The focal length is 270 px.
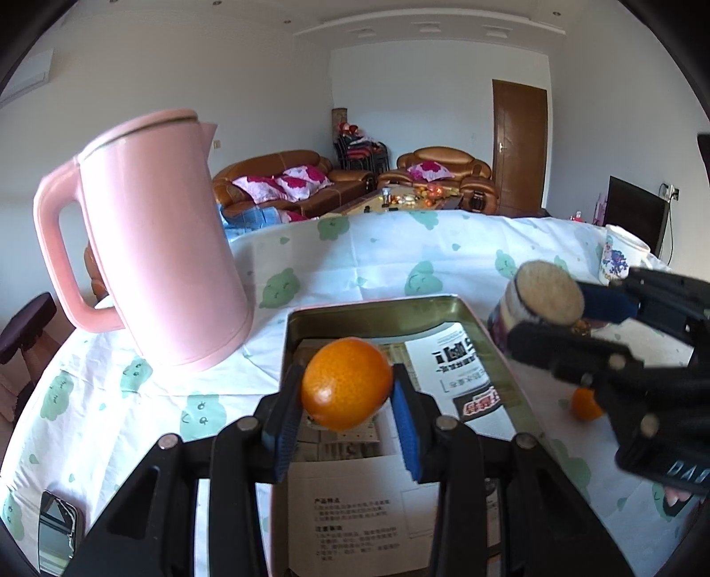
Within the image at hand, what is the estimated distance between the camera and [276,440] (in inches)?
2.79

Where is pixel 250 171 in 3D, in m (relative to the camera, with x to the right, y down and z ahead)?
(-0.970, -1.328, 2.384)

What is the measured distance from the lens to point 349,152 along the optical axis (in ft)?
11.757

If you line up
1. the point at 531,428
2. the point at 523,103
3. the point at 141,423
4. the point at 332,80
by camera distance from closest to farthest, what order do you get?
the point at 531,428, the point at 141,423, the point at 523,103, the point at 332,80

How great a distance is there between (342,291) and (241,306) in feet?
0.395

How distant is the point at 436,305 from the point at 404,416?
157 mm

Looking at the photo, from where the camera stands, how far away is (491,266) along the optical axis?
1.143 ft

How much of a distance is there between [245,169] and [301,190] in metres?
0.644

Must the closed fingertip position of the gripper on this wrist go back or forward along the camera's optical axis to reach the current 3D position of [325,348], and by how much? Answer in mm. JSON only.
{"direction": "back", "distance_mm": 21}

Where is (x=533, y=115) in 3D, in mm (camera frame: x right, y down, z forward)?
(2752, -2783, 2554)

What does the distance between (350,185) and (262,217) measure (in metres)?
1.847

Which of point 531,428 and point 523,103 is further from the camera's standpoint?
point 523,103

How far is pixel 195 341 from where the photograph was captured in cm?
21.6

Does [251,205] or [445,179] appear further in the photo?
[445,179]

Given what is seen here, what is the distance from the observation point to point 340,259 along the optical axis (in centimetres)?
33.9

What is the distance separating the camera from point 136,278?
17.1cm

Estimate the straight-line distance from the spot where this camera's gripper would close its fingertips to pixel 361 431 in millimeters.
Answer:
68

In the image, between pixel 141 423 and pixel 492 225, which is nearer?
pixel 141 423

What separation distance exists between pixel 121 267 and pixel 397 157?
14.494ft

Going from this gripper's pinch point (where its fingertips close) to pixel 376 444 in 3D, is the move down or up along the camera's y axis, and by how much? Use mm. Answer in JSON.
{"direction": "down", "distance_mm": 59}

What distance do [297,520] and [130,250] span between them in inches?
8.73

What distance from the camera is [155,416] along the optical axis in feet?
0.582

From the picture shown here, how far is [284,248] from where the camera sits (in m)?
0.342

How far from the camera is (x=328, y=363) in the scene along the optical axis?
0.101 metres

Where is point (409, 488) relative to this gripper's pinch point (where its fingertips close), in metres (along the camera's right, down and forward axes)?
(0.038, 0.078, 0.004)

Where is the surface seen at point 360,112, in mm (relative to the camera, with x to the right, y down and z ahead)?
(218, -3112, 3618)

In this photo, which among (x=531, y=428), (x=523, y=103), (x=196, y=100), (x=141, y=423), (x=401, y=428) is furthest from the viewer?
(x=523, y=103)
